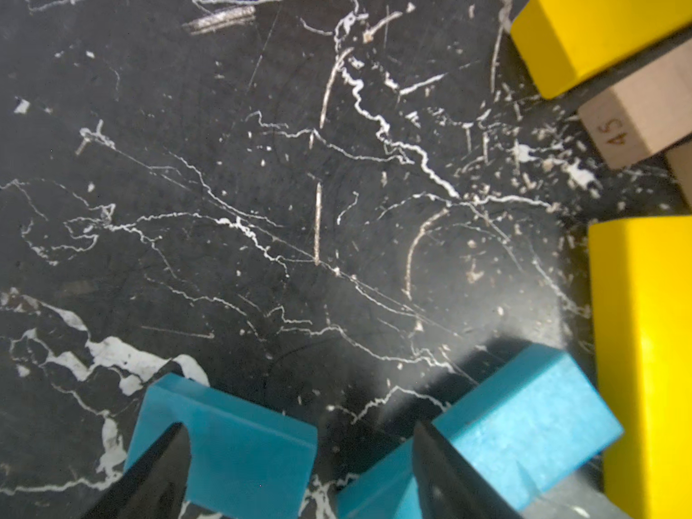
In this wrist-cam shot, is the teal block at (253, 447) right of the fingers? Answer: No.
